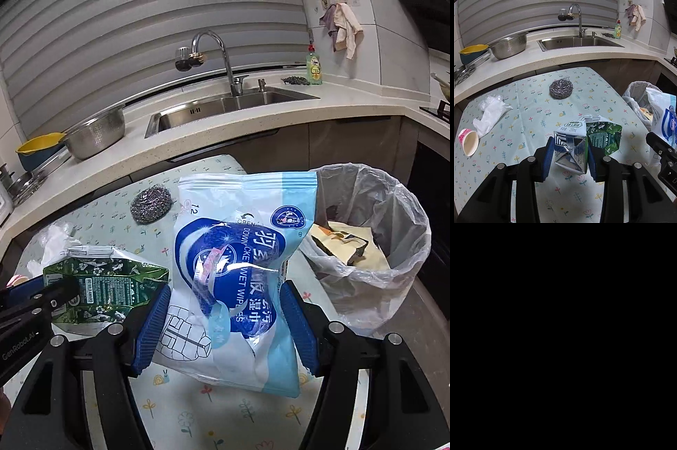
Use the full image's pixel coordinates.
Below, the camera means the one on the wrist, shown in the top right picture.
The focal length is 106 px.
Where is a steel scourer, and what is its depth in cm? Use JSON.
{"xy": [560, 88], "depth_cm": 31.1}
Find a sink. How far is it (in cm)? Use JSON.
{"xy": [578, 42], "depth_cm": 80.5}
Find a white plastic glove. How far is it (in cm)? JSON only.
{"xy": [491, 113], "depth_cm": 27.9}
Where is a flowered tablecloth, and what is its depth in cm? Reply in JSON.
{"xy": [533, 120], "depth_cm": 27.9}
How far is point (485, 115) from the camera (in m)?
0.276
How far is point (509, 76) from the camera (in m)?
0.387
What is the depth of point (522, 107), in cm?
31.2
